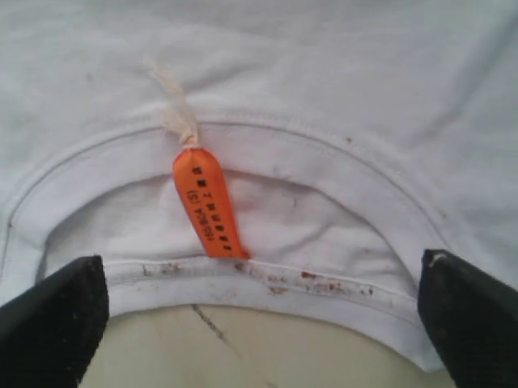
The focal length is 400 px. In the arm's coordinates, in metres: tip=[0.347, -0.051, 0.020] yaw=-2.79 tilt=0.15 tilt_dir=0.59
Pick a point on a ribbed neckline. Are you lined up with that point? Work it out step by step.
Ribbed neckline: pixel (267, 279)
Where the gripper would land: (275, 223)
Offset right in the picture ~ -0.003 m
Offset up in the picture ~ -0.025 m
Picture right, in the arm's axes = (cos(yaw), sin(yaw)) = (cos(-2.79), sin(-2.79)) = (-0.939, -0.344)
Picture up, in the arm's axes = (-sin(yaw), cos(yaw)) = (0.344, -0.939)
Move = offset right * picture right + offset up * picture up = -0.003 * (-0.939, -0.344) + (-0.025) * (0.344, -0.939) = (-0.006, 0.025) m
Goal = tip + move = (0.347, -0.051) + (-0.006, 0.025) = (0.341, -0.026) m
Length of the move = sqrt((-0.006)**2 + 0.025**2) = 0.026 m
Lined up (within 0.02 m)? 0.026 >= 0.02, so no
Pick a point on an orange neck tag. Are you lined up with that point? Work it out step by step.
Orange neck tag: pixel (209, 203)
Where the gripper would land: (275, 223)
Offset right in the picture ~ -0.021 m
Offset up in the picture ~ 0.014 m
Picture right, in the arm's axes = (cos(yaw), sin(yaw)) = (cos(-2.79), sin(-2.79)) = (-0.939, -0.344)
Picture up, in the arm's axes = (-sin(yaw), cos(yaw)) = (0.344, -0.939)
Move = offset right * picture right + offset up * picture up = -0.021 * (-0.939, -0.344) + 0.014 * (0.344, -0.939) = (0.025, -0.006) m
Goal = tip + move = (0.347, -0.051) + (0.025, -0.006) = (0.372, -0.057) m
Length of the move = sqrt(0.025**2 + (-0.006)**2) = 0.026 m
Lined up (within 0.02 m)? 0.026 >= 0.02, so no
